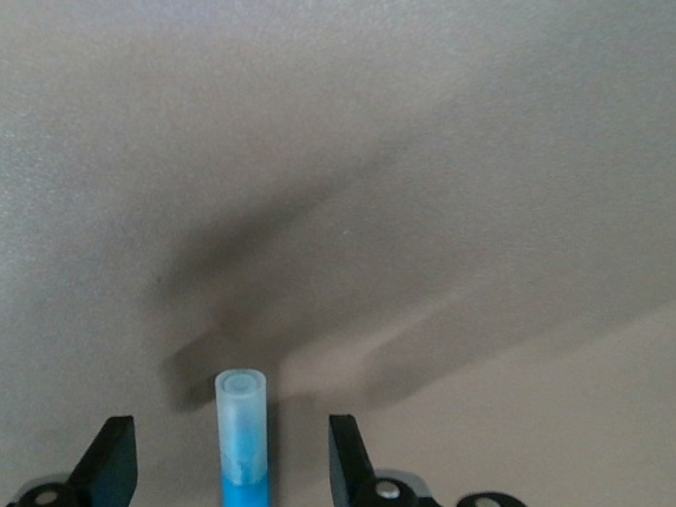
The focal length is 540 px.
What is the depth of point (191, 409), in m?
0.174
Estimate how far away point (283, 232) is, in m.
0.152
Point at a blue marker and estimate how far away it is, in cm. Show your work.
Location: (244, 504)
Endpoints: (221, 472), (268, 471)
Size in pixels = √((268 - 221)² + (472 - 471)²) = 47 px
Physical size ≈ 1.5 cm
Distance = focal length × physical size / size in pixels = 540 × 1.5 / 47 = 17.2 cm
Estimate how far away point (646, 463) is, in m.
0.182
